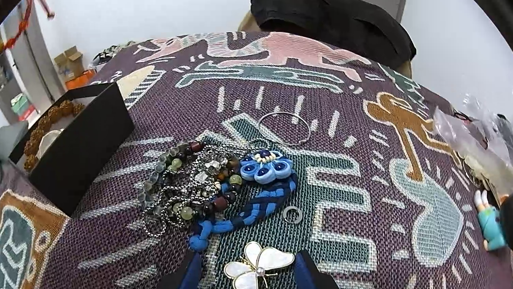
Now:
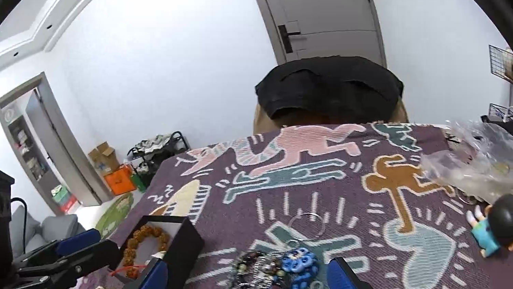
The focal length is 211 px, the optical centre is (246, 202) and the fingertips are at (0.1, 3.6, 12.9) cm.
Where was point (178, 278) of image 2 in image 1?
[82, 171]
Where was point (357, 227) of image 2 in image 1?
[356, 149]
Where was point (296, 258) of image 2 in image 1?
[265, 160]
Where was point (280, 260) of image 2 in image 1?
[237, 159]
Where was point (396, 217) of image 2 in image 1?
[404, 158]
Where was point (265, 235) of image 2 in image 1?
[222, 126]
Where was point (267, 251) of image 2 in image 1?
[219, 147]
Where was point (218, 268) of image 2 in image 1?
[142, 163]
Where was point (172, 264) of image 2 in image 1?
[74, 146]
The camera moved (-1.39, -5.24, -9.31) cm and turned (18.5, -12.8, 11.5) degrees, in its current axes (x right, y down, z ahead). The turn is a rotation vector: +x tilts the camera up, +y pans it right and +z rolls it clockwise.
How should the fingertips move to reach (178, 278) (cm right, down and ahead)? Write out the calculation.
Same point in image 1: (82, 171)
Lens distortion: too large to triangulate
Depth ≈ 25.6 cm
Right of the camera ≈ -9.0 cm
Down from the camera ≈ 10.1 cm
From the fingertips = (right, down, depth) − fingertips = (-9.0, 10.1, 25.6) − (0.1, 3.6, 12.9) = (-9.1, 6.5, 12.7) cm
Between the fingers? no
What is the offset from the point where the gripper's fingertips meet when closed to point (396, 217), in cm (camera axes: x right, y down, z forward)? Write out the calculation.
Same point in image 1: (404, 158)
Lens distortion: large, but it mostly cancels out here
Without the rotation = (404, 158) rotated by (-18.5, 12.8, -11.5) degrees = (475, 183)
Parallax in x = 475 − 396 = 79 px
Pixels from centre = 475 − 246 = 229 px
Depth = (focal length × move right − pixels from centre × move ahead) ÷ parallax = (211 × (-1.39) − 229 × (-9.31)) ÷ 79 = (-293.29 − (-2131.99)) ÷ 79 = 1838.7 ÷ 79 = 23.3 cm
Right of the camera ≈ 20.4 cm
Down from the camera ≈ 2.1 cm
From the fingertips = (right, down, depth) − fingertips = (20.4, 2.1, 23.3) − (0.1, 3.6, 12.9) = (20.3, -1.5, 10.4) cm
Between the fingers? no
